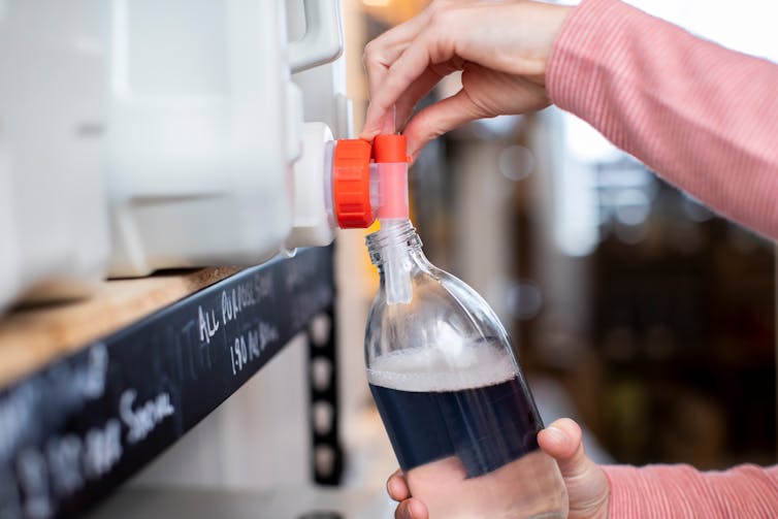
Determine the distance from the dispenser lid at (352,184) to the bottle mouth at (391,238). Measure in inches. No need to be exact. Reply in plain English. The distance is about 4 inches.
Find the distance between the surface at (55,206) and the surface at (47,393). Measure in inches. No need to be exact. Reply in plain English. Roughly 3 inches in a straight line.
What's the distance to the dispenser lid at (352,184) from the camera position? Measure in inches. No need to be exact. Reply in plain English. Depth: 24 inches.
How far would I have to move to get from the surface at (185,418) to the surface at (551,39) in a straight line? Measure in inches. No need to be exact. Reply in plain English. Roughly 13 inches.
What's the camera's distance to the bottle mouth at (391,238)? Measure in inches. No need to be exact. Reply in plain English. Depth: 27 inches.
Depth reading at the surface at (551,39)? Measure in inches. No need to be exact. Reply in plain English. 27 inches, roughly.
